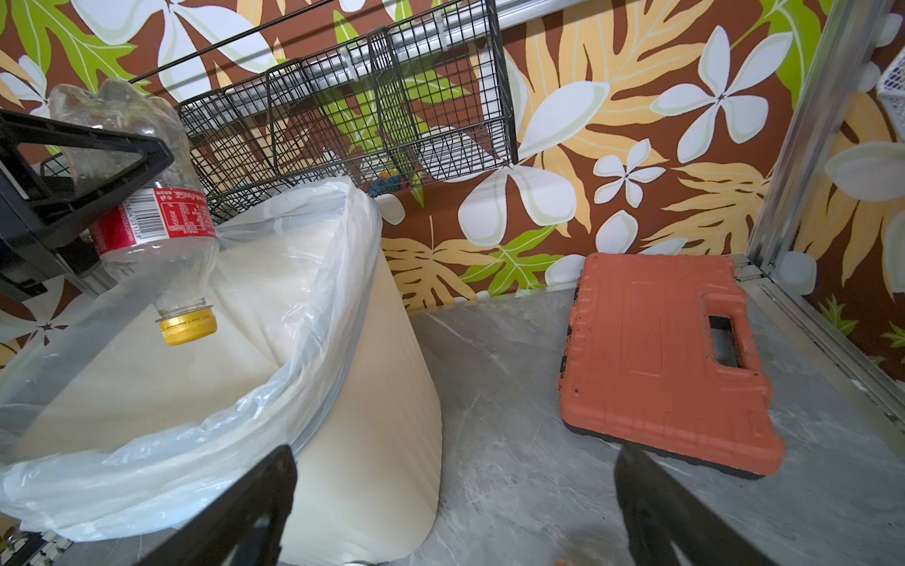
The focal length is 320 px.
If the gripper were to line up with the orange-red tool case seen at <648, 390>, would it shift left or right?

Right

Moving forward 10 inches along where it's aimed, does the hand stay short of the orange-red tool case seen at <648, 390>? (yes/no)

No

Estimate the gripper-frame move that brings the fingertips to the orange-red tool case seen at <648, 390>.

Right by 8.2 inches, down by 6.3 inches, forward by 7.6 inches

